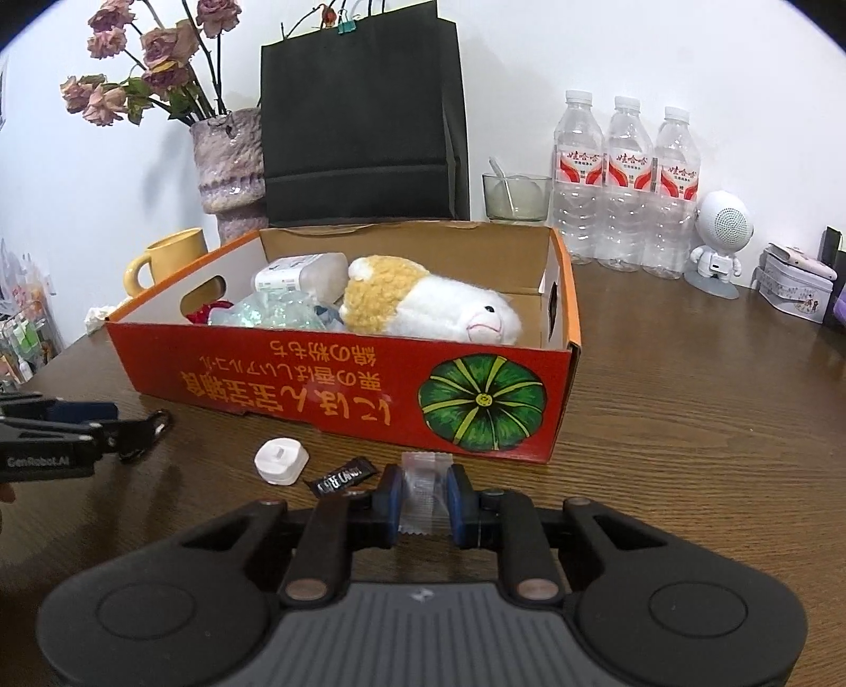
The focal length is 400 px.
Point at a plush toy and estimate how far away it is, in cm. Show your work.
Location: (392, 296)
Endpoints: (345, 292), (508, 305)
Apparent size = √((508 - 345)² + (305 - 292)²) = 164 px
True size ≈ 10.6 cm
Distance = focal length · true size / apparent size = 400 · 10.6 / 164 = 25.9 cm
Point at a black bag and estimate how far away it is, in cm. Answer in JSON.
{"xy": [362, 110], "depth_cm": 36.6}
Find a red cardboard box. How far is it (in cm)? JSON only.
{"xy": [471, 399], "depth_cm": 18.0}
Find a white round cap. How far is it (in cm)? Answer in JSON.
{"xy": [280, 461], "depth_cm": 19.6}
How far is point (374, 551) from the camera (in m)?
0.162
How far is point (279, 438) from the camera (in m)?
0.209
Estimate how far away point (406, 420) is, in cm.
19.9
